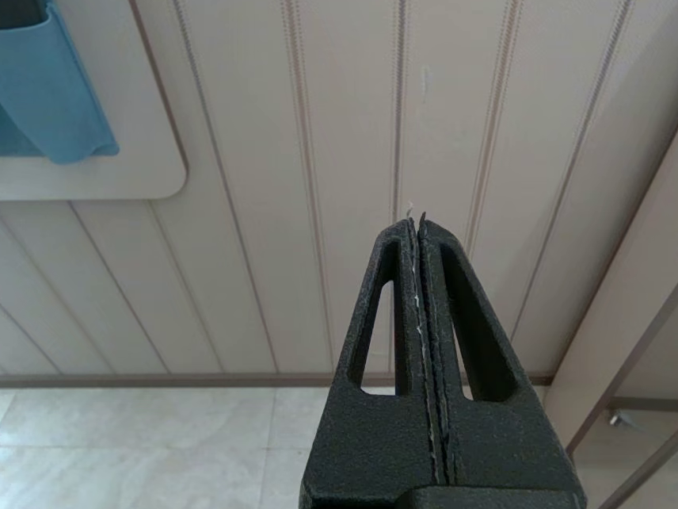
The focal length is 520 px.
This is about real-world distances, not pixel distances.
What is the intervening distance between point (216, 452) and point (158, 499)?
0.128 meters

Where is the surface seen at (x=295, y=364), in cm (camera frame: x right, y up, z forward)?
(-8.8, -22.8, 108.8)

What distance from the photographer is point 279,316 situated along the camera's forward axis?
964mm

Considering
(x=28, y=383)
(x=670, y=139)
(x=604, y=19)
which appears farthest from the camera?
(x=28, y=383)

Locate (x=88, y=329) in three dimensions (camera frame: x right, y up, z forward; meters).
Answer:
(-0.473, -0.143, 1.017)

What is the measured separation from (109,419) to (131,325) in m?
0.254

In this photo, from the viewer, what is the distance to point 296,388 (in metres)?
1.129

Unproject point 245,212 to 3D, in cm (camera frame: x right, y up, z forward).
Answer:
(-13.5, 6.1, 77.8)

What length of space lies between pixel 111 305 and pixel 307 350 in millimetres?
371

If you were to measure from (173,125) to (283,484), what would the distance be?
68.6 centimetres

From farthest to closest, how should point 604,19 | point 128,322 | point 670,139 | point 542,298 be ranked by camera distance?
1. point 128,322
2. point 542,298
3. point 670,139
4. point 604,19

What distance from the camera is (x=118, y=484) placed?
1.022m

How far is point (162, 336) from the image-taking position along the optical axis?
40.39 inches

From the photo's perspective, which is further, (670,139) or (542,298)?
(542,298)

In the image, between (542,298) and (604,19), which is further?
(542,298)

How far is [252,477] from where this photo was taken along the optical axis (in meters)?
1.002

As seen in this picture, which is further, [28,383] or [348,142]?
[28,383]

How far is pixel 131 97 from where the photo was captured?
24.75 inches

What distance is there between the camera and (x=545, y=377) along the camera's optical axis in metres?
1.088

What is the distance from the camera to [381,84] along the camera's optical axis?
2.017ft

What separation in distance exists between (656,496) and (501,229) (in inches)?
25.16

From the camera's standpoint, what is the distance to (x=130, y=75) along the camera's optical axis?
23.93 inches

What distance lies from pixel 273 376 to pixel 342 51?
73.9cm
